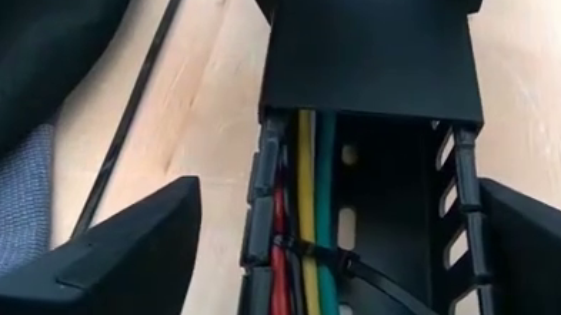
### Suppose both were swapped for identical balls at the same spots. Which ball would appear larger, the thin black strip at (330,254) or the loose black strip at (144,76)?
the thin black strip

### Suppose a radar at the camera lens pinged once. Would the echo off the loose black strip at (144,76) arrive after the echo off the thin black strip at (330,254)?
yes

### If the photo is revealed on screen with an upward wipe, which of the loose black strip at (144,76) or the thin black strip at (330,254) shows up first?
the thin black strip

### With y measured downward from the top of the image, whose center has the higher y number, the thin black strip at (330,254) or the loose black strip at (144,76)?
the thin black strip

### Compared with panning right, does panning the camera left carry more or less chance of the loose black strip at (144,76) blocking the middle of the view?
more

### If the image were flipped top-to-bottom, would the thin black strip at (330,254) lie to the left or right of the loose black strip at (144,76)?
right

